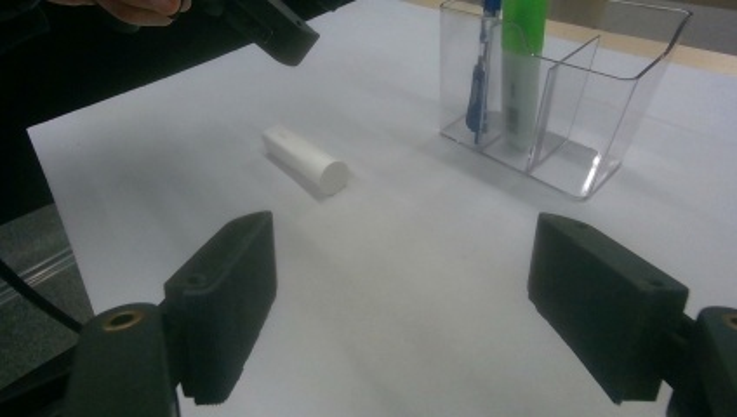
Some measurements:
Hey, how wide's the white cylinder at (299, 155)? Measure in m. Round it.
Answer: about 0.02 meters
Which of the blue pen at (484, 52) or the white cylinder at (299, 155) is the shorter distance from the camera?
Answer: the blue pen
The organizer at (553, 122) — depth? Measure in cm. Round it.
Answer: about 23 centimeters
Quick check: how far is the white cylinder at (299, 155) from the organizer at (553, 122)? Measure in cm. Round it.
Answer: about 17 centimeters
